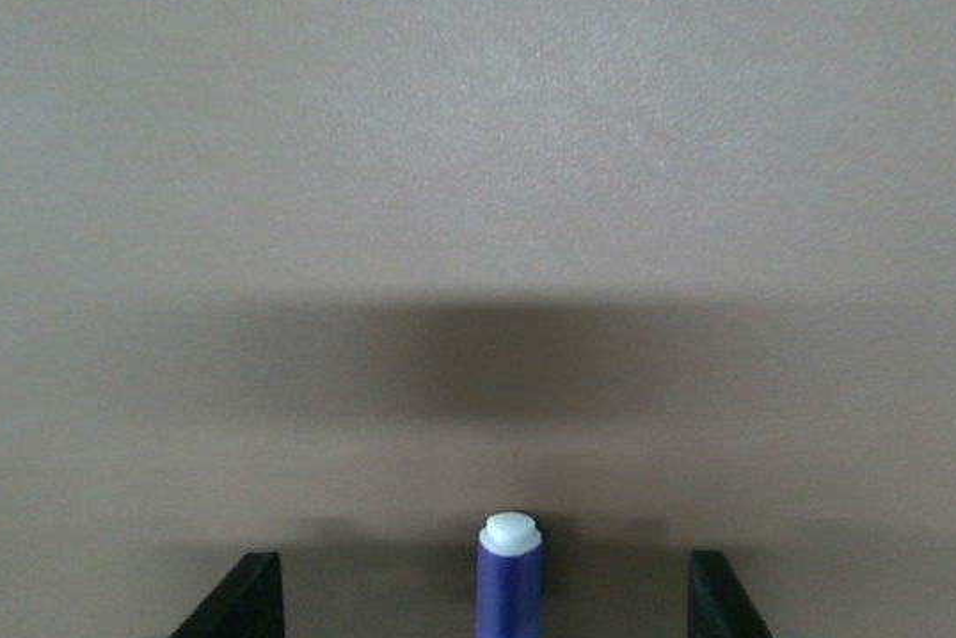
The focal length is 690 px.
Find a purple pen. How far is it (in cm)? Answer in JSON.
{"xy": [510, 630], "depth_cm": 16.1}
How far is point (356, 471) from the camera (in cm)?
16.9
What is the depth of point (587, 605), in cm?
17.3
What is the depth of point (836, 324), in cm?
16.1
